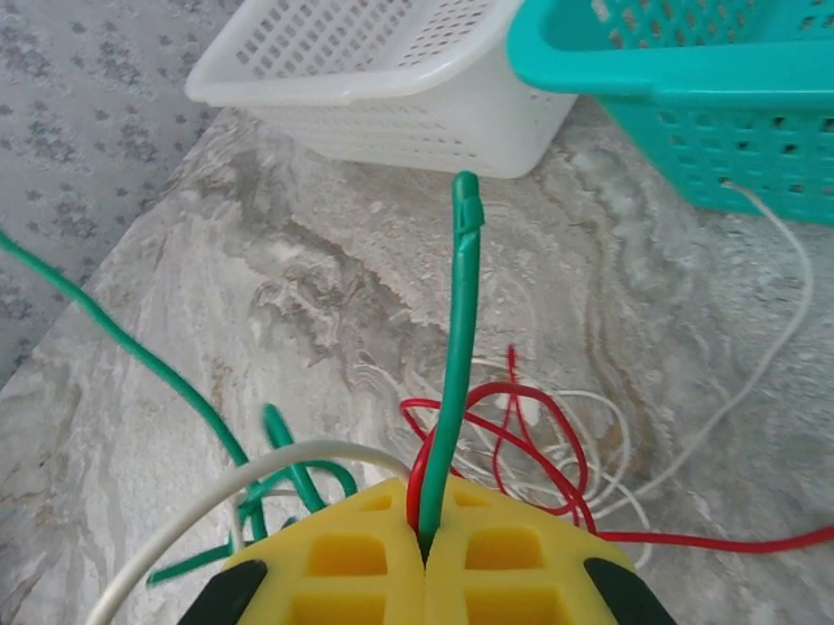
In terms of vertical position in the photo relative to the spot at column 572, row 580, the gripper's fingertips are further up.
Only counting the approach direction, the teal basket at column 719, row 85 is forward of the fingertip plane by 57 mm.
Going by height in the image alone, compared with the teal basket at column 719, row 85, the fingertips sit lower.
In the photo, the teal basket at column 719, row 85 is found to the right of the gripper.
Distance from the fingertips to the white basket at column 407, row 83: 154 mm.
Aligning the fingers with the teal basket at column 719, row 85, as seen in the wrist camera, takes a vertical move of 70 mm up.
